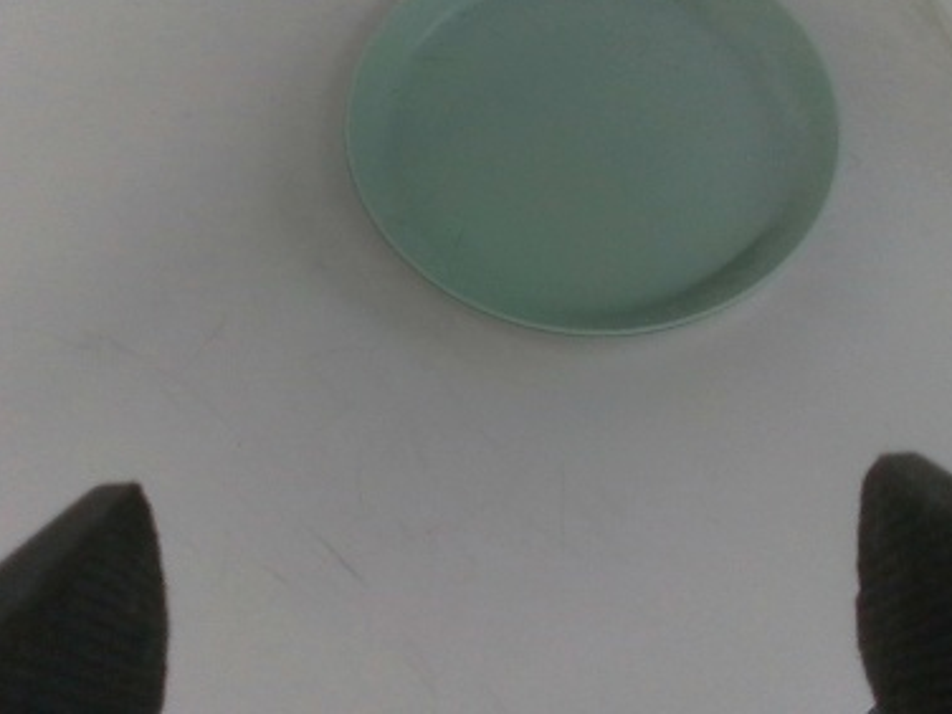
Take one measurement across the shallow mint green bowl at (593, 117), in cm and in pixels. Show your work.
Real size ≈ 19.2 cm
Edges: (348, 132), (836, 132)
Apparent size = 836 - 348 = 488 px
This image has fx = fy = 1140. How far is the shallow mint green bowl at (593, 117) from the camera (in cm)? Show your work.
Depth = focal length · real size / apparent size = 1140 · 19.2 / 488 = 44.9 cm
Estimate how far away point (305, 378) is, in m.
0.405
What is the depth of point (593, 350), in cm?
41.1
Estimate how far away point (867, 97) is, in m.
0.469
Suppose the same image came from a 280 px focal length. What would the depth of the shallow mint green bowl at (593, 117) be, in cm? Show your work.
Depth = focal length · real size / apparent size = 280 · 19.2 / 488 = 11.0 cm
